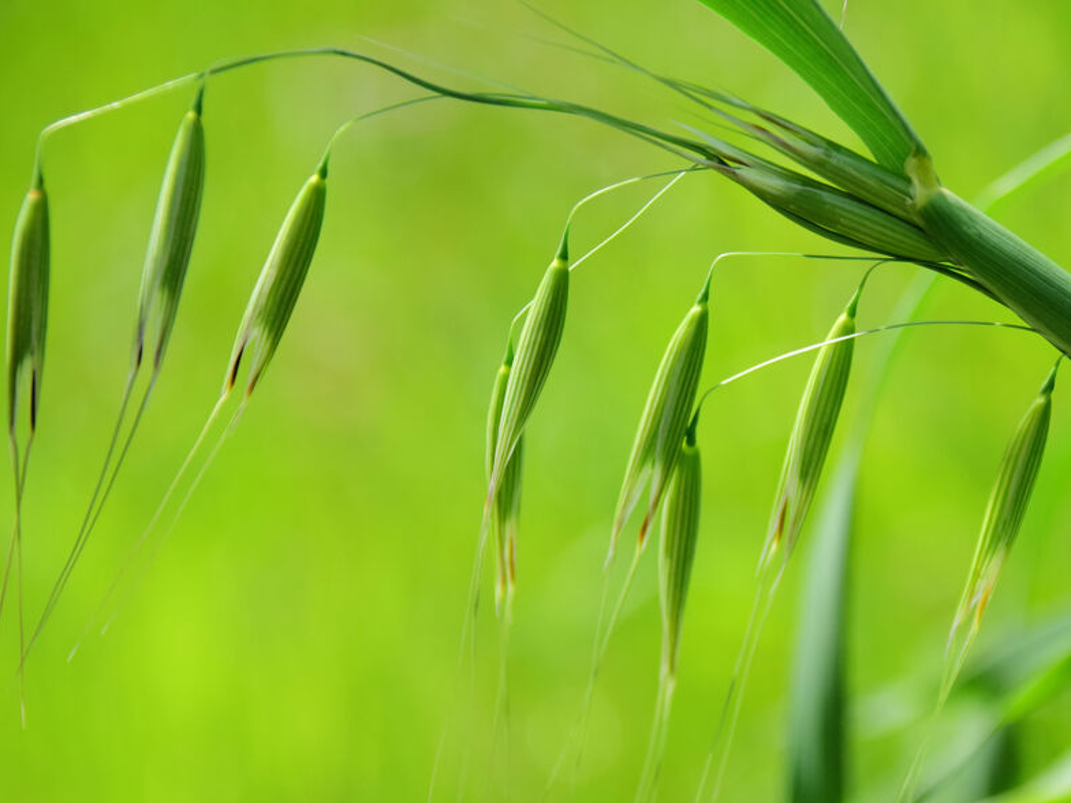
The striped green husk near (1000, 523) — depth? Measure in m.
Estimated at 0.097 m.
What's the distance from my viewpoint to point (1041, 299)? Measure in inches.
Point (1041, 299) sits about 3.0 in away.
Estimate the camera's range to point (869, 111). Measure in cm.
Approximately 8.1 cm.
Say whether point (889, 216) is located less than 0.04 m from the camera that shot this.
No.
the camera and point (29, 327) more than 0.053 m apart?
Yes.
